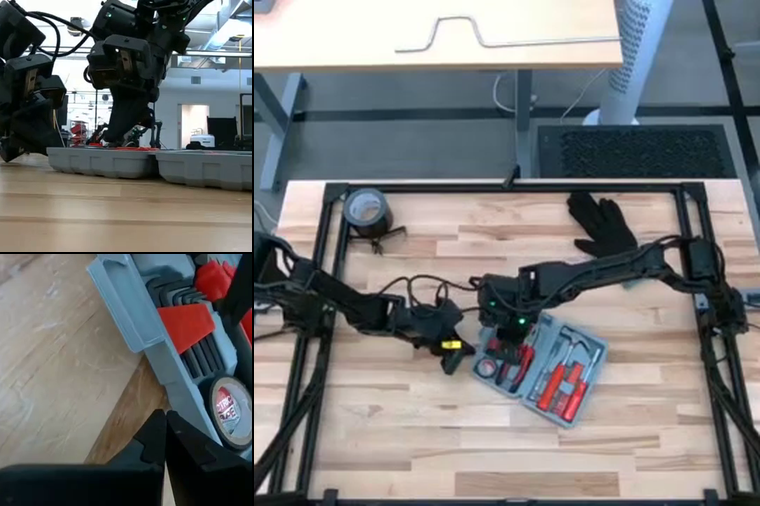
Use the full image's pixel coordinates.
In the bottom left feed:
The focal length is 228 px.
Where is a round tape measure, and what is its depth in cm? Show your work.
Pixel: (233, 411)
Edges: (220, 376), (246, 448)
Apparent size = sqrt((246 - 220)**2 + (448 - 376)**2) = 77 px
Actual size ~ 4.4 cm
Depth = focal length * actual size / apparent size = 228 * 4.4 / 77 = 13.0 cm
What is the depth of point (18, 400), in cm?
8.7
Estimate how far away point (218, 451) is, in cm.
6.5
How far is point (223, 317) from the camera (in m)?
0.132
